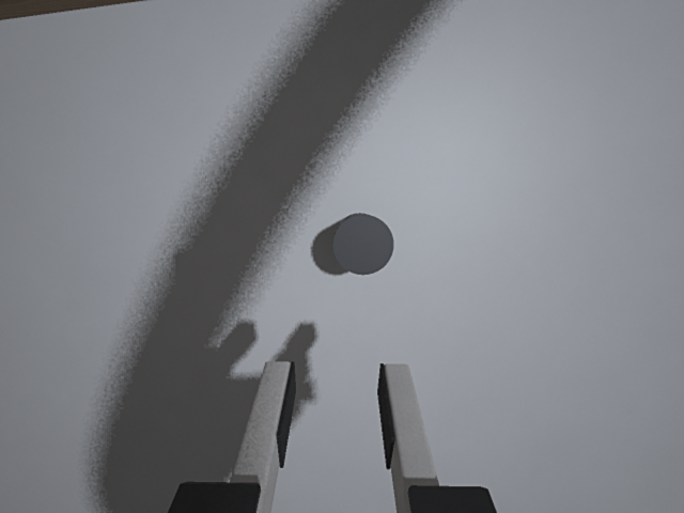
### In the actual world, point <36, 100> is how far from the cylinder at <362, 244>?
(A) 5.4 centimeters
(B) 11.5 centimeters
(C) 52.2 centimeters
(D) 24.5 centimeters
D

### How far away from the viewer does point <632, 218> sit?
(A) 4.6 centimeters
(B) 10.1 centimeters
(C) 22.1 centimeters
C

### When you look at this photo, can you tell me which of the two, the cylinder at <362, 244> or point <125, 220>, is positioned farther away from the camera that took it?
(A) point <125, 220>
(B) the cylinder at <362, 244>
A

### Depth of point <36, 100> from the viewer?
(A) 11.9 centimeters
(B) 20.9 centimeters
B

### How far from the camera would you say point <607, 326> is?
(A) 23.5 centimeters
(B) 11.3 centimeters
A

### In this photo, does point <110, 259> lie less than 10 centimeters from the point the shot was taken from?
(A) Yes
(B) No
B

### I'd like to know the distance between point <563, 51> and point <607, 326>.
(A) 20.2 centimeters
(B) 62.1 centimeters
(C) 35.4 centimeters
(D) 11.5 centimeters
A

